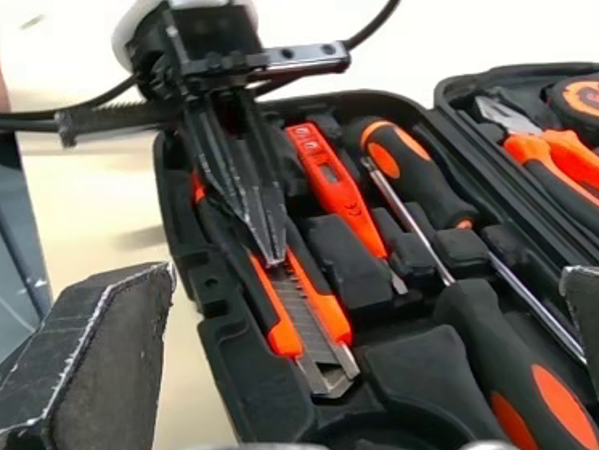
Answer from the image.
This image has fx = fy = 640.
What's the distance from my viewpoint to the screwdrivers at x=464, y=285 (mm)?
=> 229 mm from the camera.
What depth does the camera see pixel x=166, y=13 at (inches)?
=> Somewhere near 9.5 in.
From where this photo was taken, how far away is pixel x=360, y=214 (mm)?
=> Close to 270 mm.
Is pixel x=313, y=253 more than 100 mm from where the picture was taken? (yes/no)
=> Yes.
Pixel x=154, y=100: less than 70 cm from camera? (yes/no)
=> Yes.
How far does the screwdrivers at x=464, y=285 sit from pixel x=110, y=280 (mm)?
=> I'd say 168 mm.
